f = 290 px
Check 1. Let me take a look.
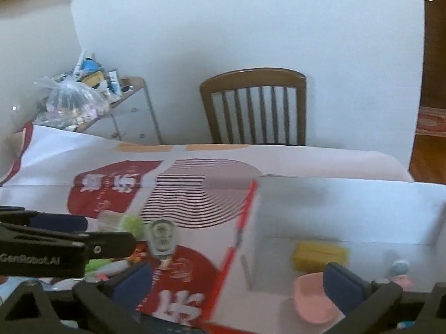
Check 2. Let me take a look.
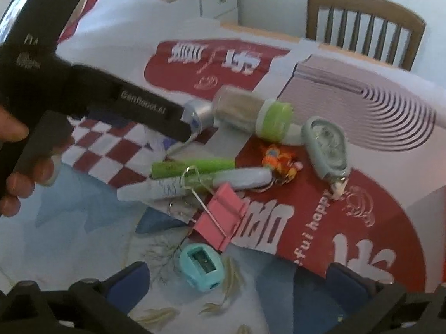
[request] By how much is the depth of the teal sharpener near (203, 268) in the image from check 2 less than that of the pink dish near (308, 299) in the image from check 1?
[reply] 122 mm
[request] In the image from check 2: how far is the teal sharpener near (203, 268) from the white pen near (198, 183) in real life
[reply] 80 mm
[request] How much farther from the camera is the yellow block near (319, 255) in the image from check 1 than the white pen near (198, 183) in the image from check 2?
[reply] 101 mm
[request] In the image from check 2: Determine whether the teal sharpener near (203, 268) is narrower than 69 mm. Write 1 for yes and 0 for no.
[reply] 1
